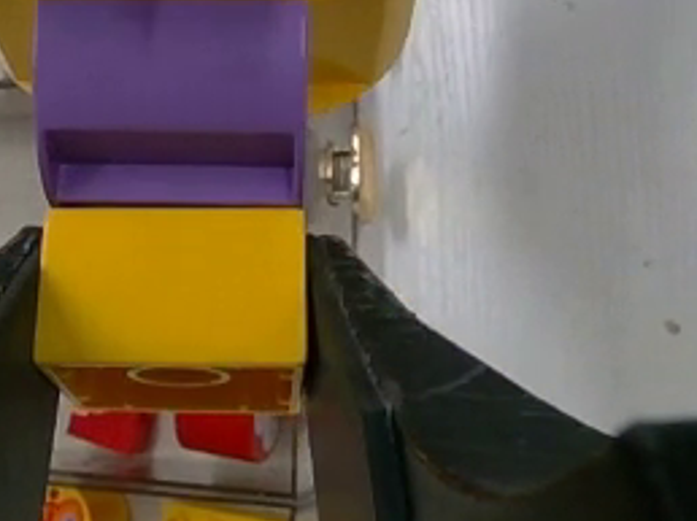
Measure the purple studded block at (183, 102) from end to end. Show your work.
Real size ≈ 3.1 cm
Edges: (36, 101), (303, 104)
Size in the image = sqrt((303 - 36)^2 + (104 - 101)^2) = 267 px
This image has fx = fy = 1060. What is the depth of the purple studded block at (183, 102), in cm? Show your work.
Distance from the camera = focal length * real size / size in the image = 1060 * 3.1 / 267 = 12.3 cm
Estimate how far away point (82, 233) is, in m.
0.125
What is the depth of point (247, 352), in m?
0.120
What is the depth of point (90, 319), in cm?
12.2
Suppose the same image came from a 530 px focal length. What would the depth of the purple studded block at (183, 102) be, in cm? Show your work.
Distance from the camera = focal length * real size / size in the image = 530 * 3.1 / 267 = 6.2 cm
